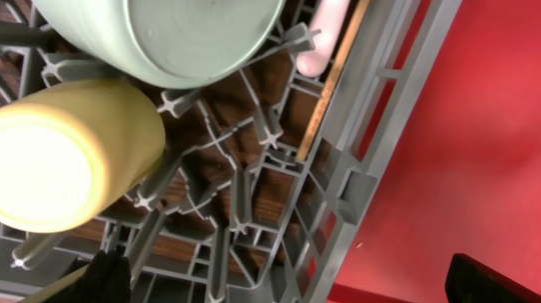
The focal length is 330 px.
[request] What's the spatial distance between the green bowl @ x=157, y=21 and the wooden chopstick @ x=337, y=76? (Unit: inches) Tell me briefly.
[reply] I get 5.3 in.
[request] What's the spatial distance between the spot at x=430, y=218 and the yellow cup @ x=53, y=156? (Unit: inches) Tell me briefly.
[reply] I get 11.5 in.
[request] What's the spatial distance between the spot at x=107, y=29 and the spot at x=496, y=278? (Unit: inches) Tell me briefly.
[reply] I get 5.6 in.
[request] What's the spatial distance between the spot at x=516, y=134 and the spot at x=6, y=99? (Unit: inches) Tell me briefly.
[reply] I get 15.7 in.
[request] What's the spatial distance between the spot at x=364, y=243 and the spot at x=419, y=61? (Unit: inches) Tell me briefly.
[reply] I get 7.6 in.
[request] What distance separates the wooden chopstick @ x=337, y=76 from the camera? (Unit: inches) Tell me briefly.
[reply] That's 9.0 in.
